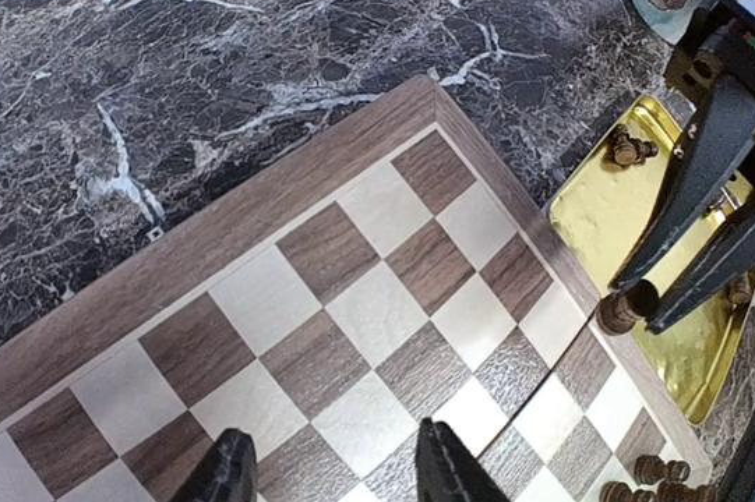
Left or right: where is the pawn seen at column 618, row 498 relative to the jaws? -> right
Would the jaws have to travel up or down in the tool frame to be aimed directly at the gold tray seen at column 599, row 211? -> down
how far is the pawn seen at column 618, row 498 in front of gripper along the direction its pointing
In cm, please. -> 2.6 centimetres
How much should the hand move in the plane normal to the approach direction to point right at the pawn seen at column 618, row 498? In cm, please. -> 12.9 centimetres to the right; 10.2 centimetres down
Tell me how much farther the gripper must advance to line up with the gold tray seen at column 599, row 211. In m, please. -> 0.167 metres
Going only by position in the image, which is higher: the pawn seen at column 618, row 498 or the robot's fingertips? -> the robot's fingertips
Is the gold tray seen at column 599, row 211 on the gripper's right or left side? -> right
